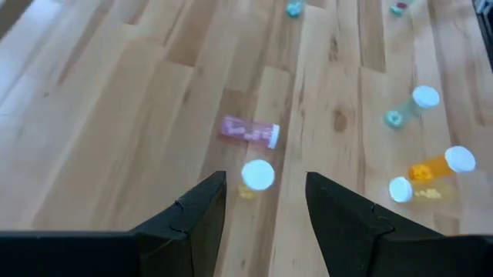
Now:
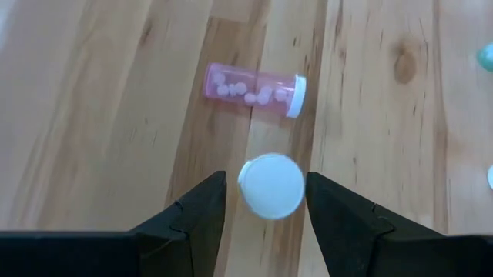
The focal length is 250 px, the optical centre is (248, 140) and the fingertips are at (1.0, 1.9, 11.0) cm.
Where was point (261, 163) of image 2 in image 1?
[255, 165]
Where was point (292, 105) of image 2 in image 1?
[271, 141]
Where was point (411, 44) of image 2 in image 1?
[345, 109]
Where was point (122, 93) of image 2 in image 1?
[171, 130]
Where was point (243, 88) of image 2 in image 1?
[243, 130]
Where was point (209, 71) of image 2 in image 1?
[224, 119]
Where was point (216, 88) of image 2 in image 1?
[227, 130]
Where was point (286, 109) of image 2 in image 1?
[268, 143]
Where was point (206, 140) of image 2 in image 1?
[220, 159]
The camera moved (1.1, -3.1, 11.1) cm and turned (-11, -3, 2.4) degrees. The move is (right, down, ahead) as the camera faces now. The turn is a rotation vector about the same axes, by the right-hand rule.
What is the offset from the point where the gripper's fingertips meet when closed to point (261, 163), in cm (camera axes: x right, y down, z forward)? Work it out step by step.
Same point in image 1: (255, 165)
Lens distortion: small
Without the rotation = (255, 165) rotated by (11, 3, -2.4) degrees = (268, 116)
Shift in y = 116 - 163 = -47 px
Pixels from centre = 116 - 140 = -24 px
Depth = (focal length × move down - pixels from centre × move ahead) / shift = (250 × (-3.1) - (-24) × 11.1) / (-47) = (-775 - (-266.4)) / (-47) = -508.6 / (-47) = 10.8 cm
Right of the camera = (x - centre x) × depth / focal length = (261 - 248) × 10.8 / 250 = 0.6 cm
Down from the camera = (y - centre y) × depth / focal length = (163 - 140) × 10.8 / 250 = 1.0 cm
Offset = (right, down, depth) - fingertips = (0.6, 1.0, 10.8) - (1.0, 1.9, 11.0) = (-0.4, -0.9, -0.2) cm
Would the fingertips close on that exact spot? yes
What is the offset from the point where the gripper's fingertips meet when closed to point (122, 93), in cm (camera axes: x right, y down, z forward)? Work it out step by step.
Same point in image 1: (171, 130)
Lens distortion: small
Without the rotation = (171, 130) rotated by (11, 3, -2.4) degrees = (182, 85)
Shift in x = 182 - 122 = 60 px
Pixels from centre = 182 - 248 = -66 px
Depth = (focal length × move right - pixels from centre × move ahead) / shift = (250 × 1.1 - (-66) × 11.1) / 60 = (275 - (-732.6)) / 60 = 1007.6 / 60 = 16.8 cm
Right of the camera = (x - centre x) × depth / focal length = (122 - 248) × 16.8 / 250 = -8.5 cm
Down from the camera = (y - centre y) × depth / focal length = (93 - 140) × 16.8 / 250 = -3.2 cm
Offset = (right, down, depth) - fingertips = (-8.5, -3.2, 16.8) - (1.0, 1.9, 11.0) = (-9.5, -5.1, 5.8) cm
Would the fingertips close on that exact spot? no
